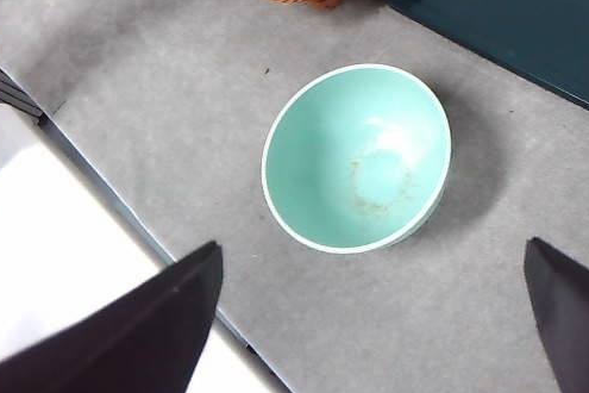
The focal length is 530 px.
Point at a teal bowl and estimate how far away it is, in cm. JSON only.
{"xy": [357, 150], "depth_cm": 37.3}
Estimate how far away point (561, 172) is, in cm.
33.3
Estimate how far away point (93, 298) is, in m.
0.402
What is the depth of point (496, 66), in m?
0.374
